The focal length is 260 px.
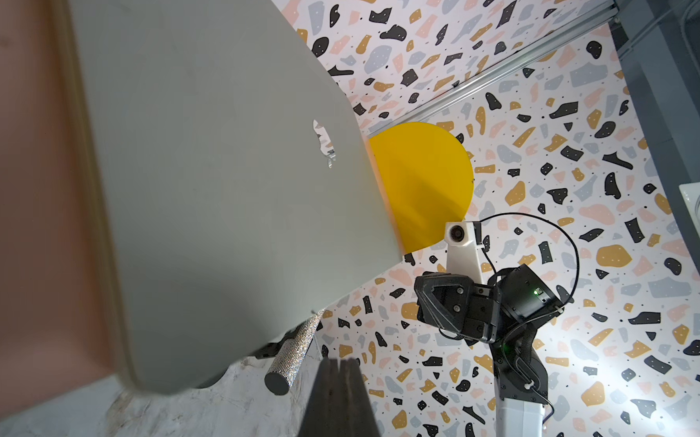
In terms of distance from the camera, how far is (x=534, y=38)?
2.049 feet

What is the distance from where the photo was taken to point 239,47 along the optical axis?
13.5 centimetres

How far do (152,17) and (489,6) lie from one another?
565 mm

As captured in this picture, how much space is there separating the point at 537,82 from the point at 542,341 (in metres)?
0.59

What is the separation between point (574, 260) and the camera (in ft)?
2.13

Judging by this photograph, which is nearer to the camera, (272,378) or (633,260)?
(272,378)

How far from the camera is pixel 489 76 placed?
683 mm

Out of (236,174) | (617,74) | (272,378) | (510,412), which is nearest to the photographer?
(236,174)

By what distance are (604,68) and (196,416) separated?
3.470 feet

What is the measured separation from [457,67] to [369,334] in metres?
0.72

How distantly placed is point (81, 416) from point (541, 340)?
887 millimetres

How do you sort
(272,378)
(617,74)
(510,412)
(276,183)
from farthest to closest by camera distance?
(617,74) → (510,412) → (272,378) → (276,183)

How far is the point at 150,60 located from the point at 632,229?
870 mm

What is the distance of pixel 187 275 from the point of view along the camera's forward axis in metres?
0.07

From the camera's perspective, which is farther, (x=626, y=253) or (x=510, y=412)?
(x=626, y=253)

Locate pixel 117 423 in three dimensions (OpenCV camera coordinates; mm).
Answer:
(-320, 264, 346)

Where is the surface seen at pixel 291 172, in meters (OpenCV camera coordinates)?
(-0.032, -0.023, 0.141)

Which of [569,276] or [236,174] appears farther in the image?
[569,276]

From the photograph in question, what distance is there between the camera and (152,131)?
7.1 cm

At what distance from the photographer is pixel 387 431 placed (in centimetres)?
80.4

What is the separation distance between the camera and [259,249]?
0.10m

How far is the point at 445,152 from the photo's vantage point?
0.41 metres

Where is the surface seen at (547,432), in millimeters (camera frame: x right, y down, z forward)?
(490, 500, 663)
